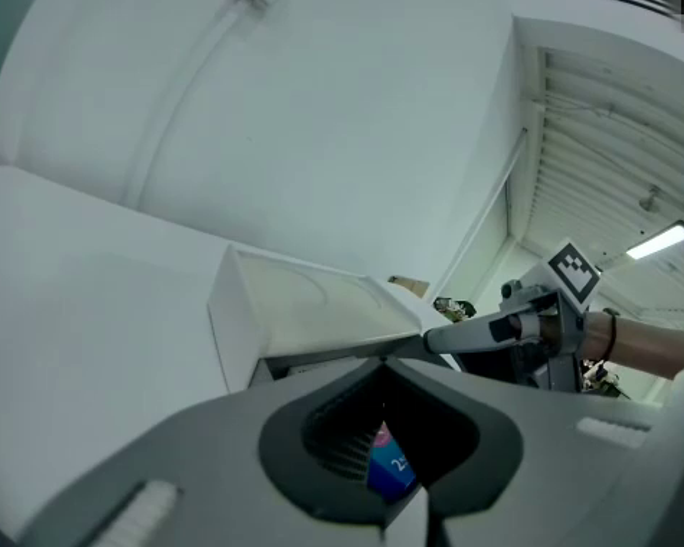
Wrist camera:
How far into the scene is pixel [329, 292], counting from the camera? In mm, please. 269 mm
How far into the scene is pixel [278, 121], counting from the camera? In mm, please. 431 mm
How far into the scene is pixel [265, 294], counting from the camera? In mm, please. 198 mm
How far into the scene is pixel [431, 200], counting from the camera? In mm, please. 987 mm
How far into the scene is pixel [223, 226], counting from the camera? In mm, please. 506 mm
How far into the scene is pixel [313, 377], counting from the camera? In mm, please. 87 mm
